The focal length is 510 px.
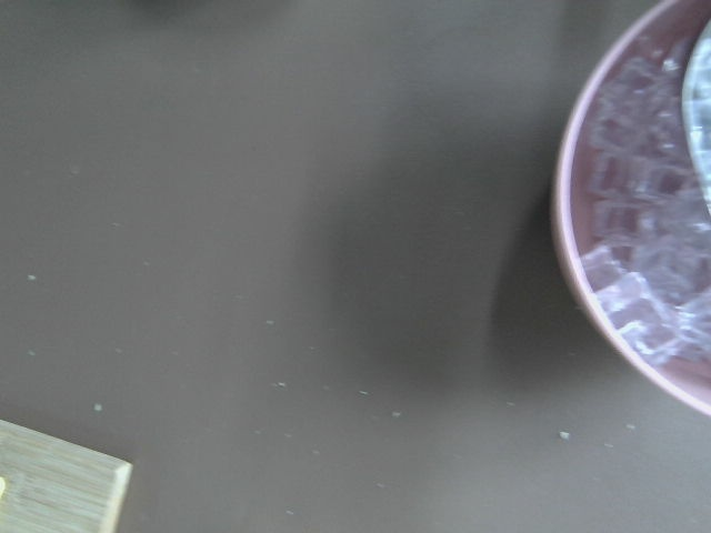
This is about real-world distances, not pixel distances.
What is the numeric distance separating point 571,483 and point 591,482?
0.012 metres

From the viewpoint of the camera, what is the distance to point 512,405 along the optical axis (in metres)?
0.314

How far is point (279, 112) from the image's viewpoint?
1.102 feet

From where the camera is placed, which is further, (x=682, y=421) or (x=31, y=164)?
(x=31, y=164)

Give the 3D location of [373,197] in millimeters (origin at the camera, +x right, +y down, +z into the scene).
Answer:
(11, -43, 328)

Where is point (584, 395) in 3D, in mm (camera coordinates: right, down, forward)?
(138, 80, 311)

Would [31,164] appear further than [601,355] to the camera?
Yes

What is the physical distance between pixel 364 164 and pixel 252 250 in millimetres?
91

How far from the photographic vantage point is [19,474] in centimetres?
32.1

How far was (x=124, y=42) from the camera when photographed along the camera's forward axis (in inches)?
13.62

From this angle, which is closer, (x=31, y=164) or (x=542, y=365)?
(x=542, y=365)

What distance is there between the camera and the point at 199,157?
0.337m

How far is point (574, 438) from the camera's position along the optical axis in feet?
1.019

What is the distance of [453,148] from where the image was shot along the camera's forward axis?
0.325m

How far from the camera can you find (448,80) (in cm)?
33.0

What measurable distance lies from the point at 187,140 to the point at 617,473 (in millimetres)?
341

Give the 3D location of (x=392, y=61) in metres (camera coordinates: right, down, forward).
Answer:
(0.023, -0.132, 0.333)

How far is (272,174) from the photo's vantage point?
0.333 m

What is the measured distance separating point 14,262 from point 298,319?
7.62 inches

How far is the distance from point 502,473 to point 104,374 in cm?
25.8

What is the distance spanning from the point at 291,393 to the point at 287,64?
0.213 metres
